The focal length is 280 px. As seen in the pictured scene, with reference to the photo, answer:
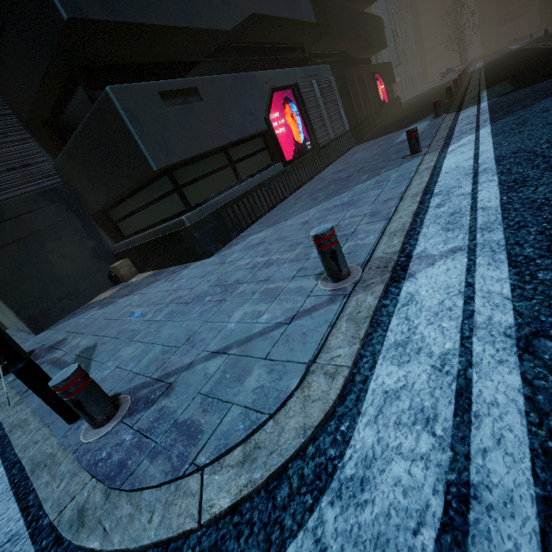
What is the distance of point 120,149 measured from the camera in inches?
220

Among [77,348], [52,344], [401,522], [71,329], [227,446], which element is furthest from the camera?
[71,329]

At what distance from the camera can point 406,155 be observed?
21.2 ft

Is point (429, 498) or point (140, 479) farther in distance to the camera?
point (140, 479)

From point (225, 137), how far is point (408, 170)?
432 centimetres

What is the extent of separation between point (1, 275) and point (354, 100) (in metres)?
16.5

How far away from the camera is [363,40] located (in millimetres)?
17766

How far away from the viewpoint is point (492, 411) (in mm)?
1259

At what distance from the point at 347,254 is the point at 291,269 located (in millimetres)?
723

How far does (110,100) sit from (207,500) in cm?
616

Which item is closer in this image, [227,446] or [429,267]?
[227,446]

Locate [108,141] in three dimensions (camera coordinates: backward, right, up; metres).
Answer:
(-5.64, -3.43, 2.74)

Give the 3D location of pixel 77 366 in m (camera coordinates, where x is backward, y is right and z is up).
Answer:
(-2.26, -1.63, -0.74)

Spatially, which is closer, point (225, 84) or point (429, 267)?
point (429, 267)

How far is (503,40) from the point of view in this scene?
61.4 metres

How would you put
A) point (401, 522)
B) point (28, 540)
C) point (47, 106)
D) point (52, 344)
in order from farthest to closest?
point (47, 106)
point (52, 344)
point (28, 540)
point (401, 522)

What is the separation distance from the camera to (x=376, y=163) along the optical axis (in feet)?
23.7

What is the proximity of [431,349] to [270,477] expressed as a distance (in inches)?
46.0

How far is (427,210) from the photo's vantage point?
3514 millimetres

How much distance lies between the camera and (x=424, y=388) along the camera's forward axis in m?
1.49

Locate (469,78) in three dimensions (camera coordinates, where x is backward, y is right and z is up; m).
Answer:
(-19.84, 13.92, 14.17)

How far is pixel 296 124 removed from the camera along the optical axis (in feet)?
30.7

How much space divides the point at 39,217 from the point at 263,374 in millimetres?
8105
